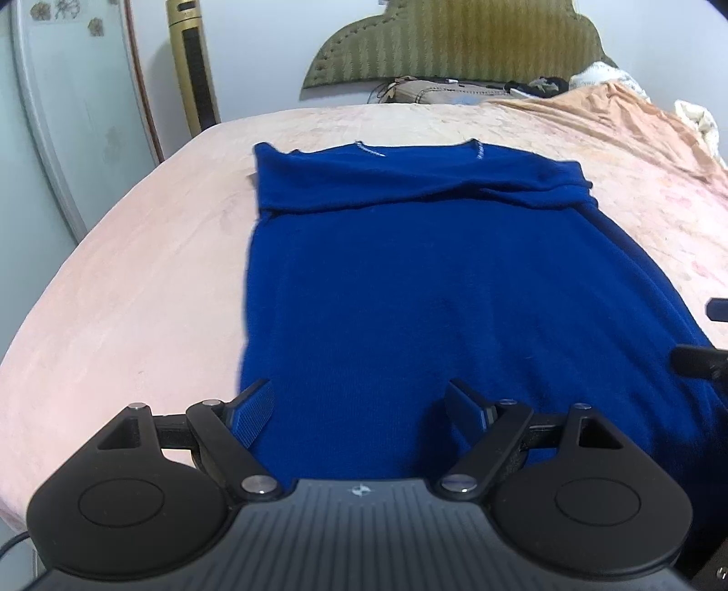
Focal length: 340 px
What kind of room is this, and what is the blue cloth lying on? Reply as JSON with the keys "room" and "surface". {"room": "bedroom", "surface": "bed"}
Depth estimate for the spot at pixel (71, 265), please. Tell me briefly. About 30.3 centimeters.
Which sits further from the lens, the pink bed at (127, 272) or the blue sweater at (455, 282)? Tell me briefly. I think the pink bed.
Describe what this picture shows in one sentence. A blue garment is laid out on a bed with a pale pink cover and a green headboard, with a black two-fingered gripper in the foreground.
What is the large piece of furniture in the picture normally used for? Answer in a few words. Sleeping or resting
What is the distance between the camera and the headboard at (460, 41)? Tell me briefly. I'd estimate 119.1 centimeters.
